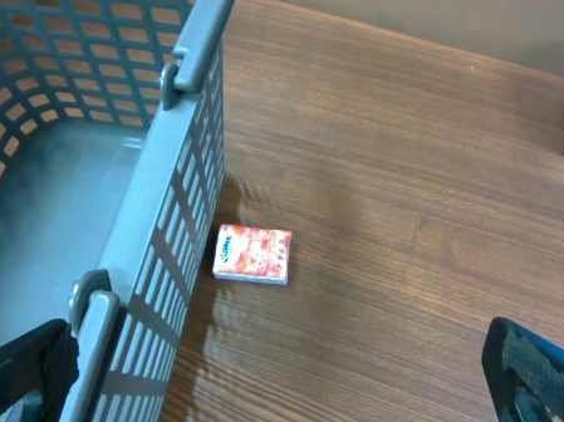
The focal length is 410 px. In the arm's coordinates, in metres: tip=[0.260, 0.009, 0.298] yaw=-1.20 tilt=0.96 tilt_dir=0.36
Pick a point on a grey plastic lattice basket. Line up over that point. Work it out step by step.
Grey plastic lattice basket: pixel (49, 171)
Where the gripper would land: (274, 399)
Gap right in the picture ≈ -0.248 m
Gap up in the picture ≈ 0.220 m
Picture right, in the arm's axes = (cos(yaw), sin(yaw)) = (cos(-1.20), sin(-1.20)) = (0.362, -0.932)
Picture up, in the arm's axes = (-sin(yaw), cos(yaw)) = (0.932, 0.362)
Move = gap right × picture right + gap up × picture up = -0.248 × (0.362, -0.932) + 0.220 × (0.932, 0.362) = (0.115, 0.311) m
Target = tip + move = (0.260, 0.009) + (0.115, 0.311) = (0.375, 0.320) m
Length of the move = √(0.115² + 0.311²) = 0.332 m
Lined up already (within 0.02 m)? 0.332 ≥ 0.02, so no
